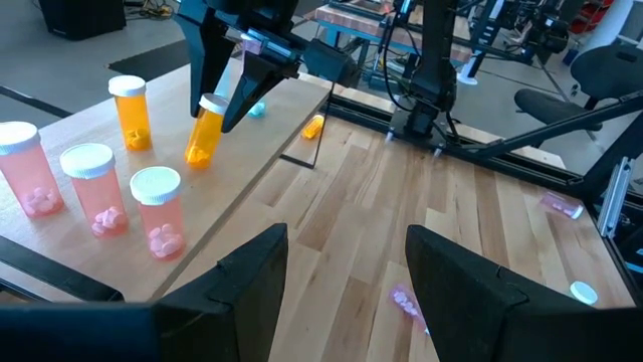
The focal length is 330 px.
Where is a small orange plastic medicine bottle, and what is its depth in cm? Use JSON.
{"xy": [203, 133], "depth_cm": 27.8}
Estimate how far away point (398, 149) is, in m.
0.679
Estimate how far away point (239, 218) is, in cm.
45.3
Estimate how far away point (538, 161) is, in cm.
71.9
